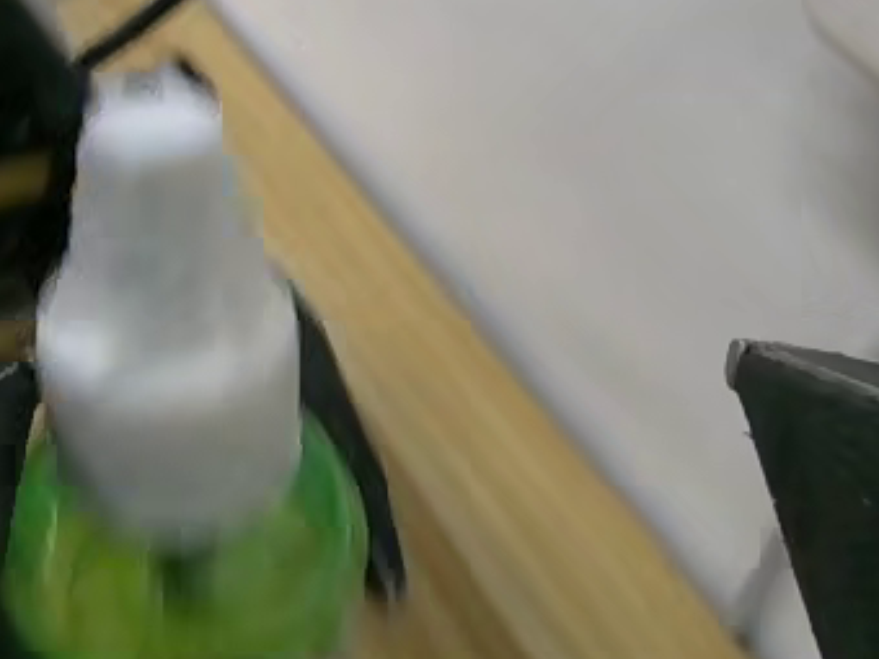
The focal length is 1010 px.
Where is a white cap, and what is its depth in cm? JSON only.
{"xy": [169, 324], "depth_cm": 9.2}
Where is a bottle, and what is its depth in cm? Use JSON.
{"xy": [187, 549], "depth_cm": 10.5}
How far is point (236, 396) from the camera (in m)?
0.096
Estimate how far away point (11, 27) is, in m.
0.147
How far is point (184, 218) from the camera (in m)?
0.087
